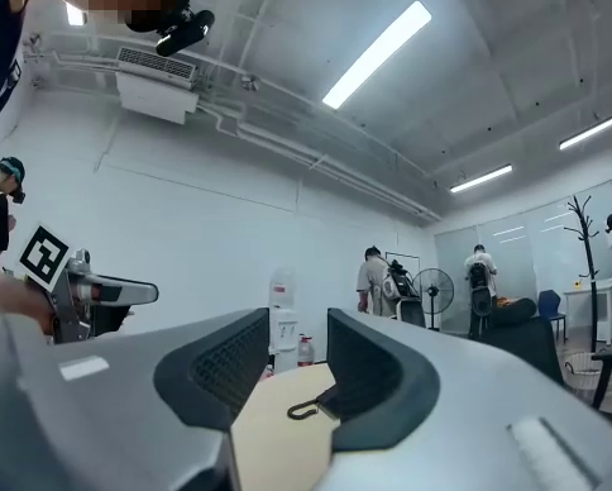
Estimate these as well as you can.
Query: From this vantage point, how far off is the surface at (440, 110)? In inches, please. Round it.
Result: 89 in
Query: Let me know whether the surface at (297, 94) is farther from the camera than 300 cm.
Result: No
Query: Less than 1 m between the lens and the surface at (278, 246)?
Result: No
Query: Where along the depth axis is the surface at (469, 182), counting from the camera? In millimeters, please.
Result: 2752 mm
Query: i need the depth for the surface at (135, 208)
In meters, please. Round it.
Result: 1.63 m
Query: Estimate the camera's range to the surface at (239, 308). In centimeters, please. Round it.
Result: 211 cm
